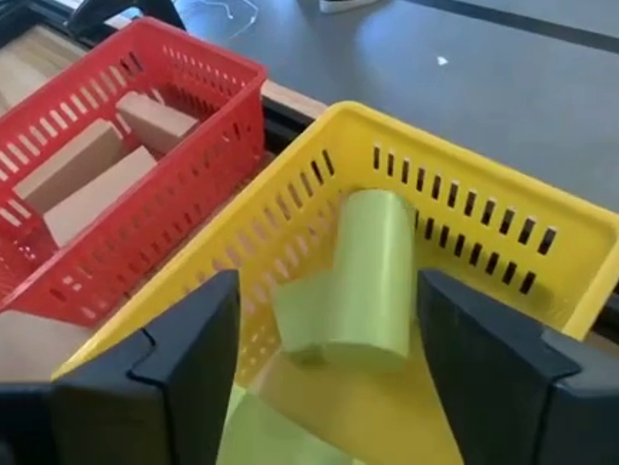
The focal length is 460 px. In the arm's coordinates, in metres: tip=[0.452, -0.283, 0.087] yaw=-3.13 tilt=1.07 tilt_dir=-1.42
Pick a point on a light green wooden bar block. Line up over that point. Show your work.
Light green wooden bar block: at (353, 294)
Spot straight below the gripper: (372, 400)
Gap right in the picture ≈ 0.000 m
Gap up in the picture ≈ 0.029 m
Picture right, in the arm's axes = (cos(yaw), sin(yaw)) = (cos(-3.13), sin(-3.13)) = (-1.000, -0.012)
Picture up, in the arm's axes = (-sin(yaw), cos(yaw)) = (0.012, -1.000)
Move = gap right * picture right + gap up * picture up = 0.000 * (-1.000, -0.012) + 0.029 * (0.012, -1.000) = (0.000, -0.029) m
Goal = tip + move = (0.452, -0.283) + (0.000, -0.029) = (0.452, -0.312) m
Length of the move = sqrt(0.000^2 + (-0.029)^2) = 0.029 m
Lined up already (within 0.02 m)? 0.029 >= 0.02, so no
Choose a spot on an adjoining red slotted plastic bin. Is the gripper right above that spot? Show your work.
Adjoining red slotted plastic bin: at (50, 222)
Spot straight below the gripper: (372, 400)
Gap right in the picture ≈ -0.141 m
Gap up in the picture ≈ 0.083 m
Picture right, in the arm's axes = (cos(yaw), sin(yaw)) = (cos(-3.13), sin(-3.13)) = (-1.000, -0.012)
Picture up, in the arm's axes = (-sin(yaw), cos(yaw)) = (0.012, -1.000)
Move = gap right * picture right + gap up * picture up = -0.141 * (-1.000, -0.012) + 0.083 * (0.012, -1.000) = (0.142, -0.081) m
Goal = tip + move = (0.452, -0.283) + (0.142, -0.081) = (0.594, -0.364) m
Length of the move = sqrt(0.142^2 + (-0.081)^2) = 0.163 m
Lined up (within 0.02 m)? 0.163 >= 0.02, so no
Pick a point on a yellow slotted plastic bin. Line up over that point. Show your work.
Yellow slotted plastic bin: at (538, 236)
Spot straight below the gripper: (372, 400)
Gap right in the picture ≈ 0.064 m
Gap up in the picture ≈ 0.036 m
Picture right, in the arm's axes = (cos(yaw), sin(yaw)) = (cos(-3.13), sin(-3.13)) = (-1.000, -0.012)
Picture up, in the arm's axes = (-sin(yaw), cos(yaw)) = (0.012, -1.000)
Move = gap right * picture right + gap up * picture up = 0.064 * (-1.000, -0.012) + 0.036 * (0.012, -1.000) = (-0.064, -0.037) m
Goal = tip + move = (0.452, -0.283) + (-0.064, -0.037) = (0.388, -0.320) m
Length of the move = sqrt((-0.064)^2 + (-0.037)^2) = 0.074 m
Lined up already (within 0.02 m)? 0.074 >= 0.02, so no
